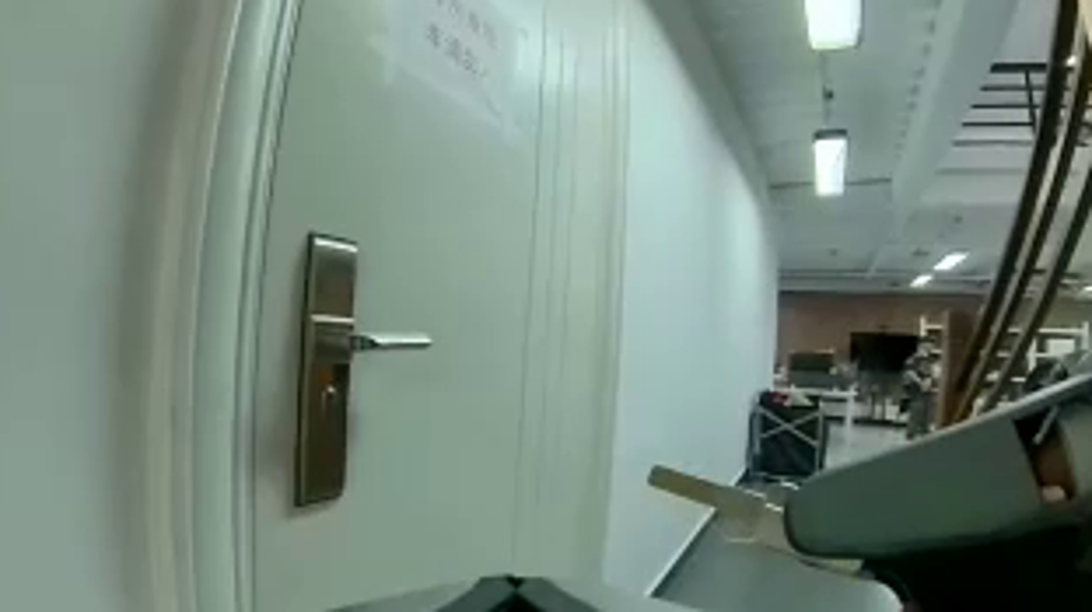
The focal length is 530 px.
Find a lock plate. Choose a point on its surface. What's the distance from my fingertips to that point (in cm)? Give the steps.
Where the fingertips would meet: at (552, 571), depth: about 11.0 cm
Lock plate: at (330, 365), depth: about 61.6 cm
Forward = object depth - fingertip depth = 61.6 - 11.0 = 50.6 cm
Right of the fingertips: about -23.1 cm
Down from the fingertips: about -0.8 cm
Distance = sqrt(forward^2 + right^2 + down^2) = sqrt(50.6^2 + (-23.1)^2 + (-0.8)^2) = 55.6 cm
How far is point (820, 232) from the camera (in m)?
3.935
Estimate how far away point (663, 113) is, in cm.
167.2
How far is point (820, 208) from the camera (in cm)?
376.6
